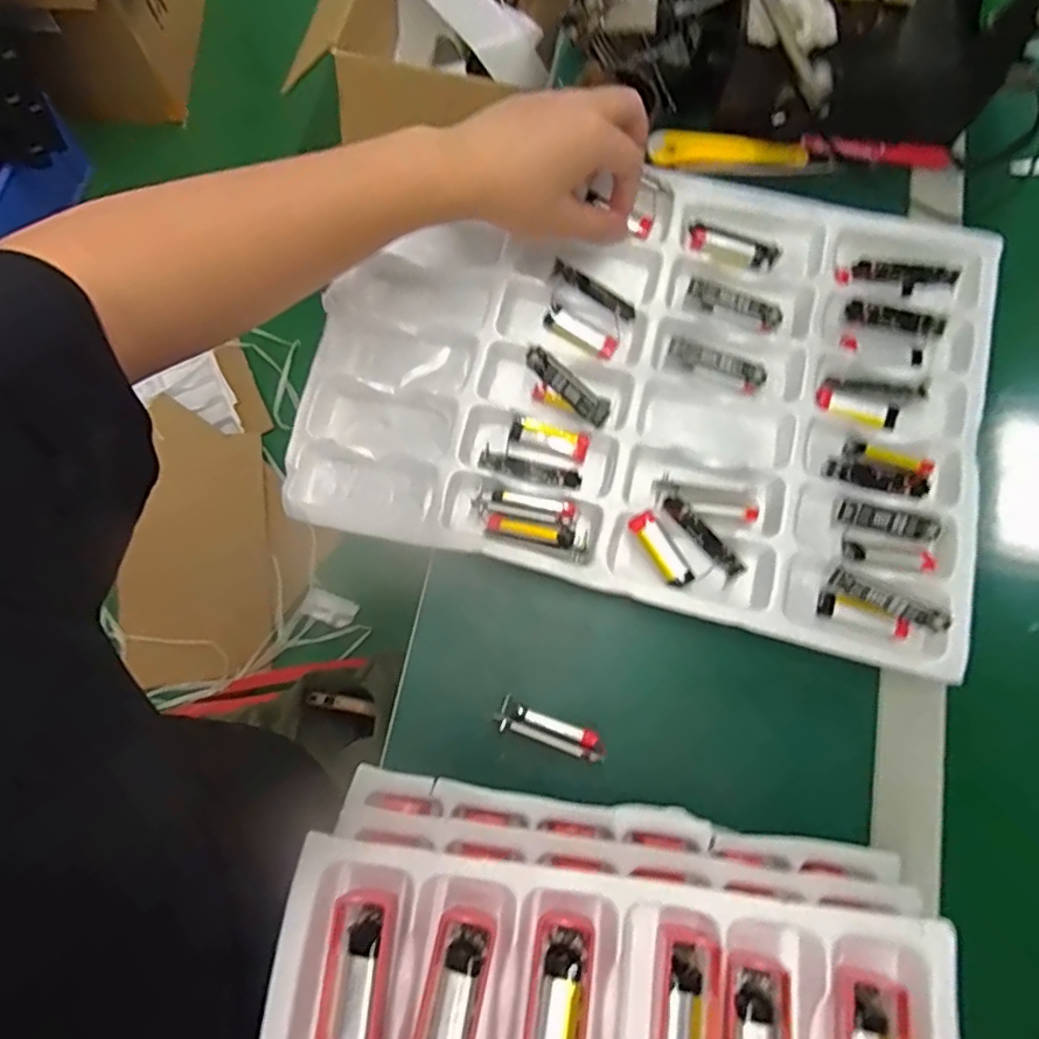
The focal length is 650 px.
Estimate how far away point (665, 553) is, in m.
0.411
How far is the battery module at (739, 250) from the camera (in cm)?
47.0
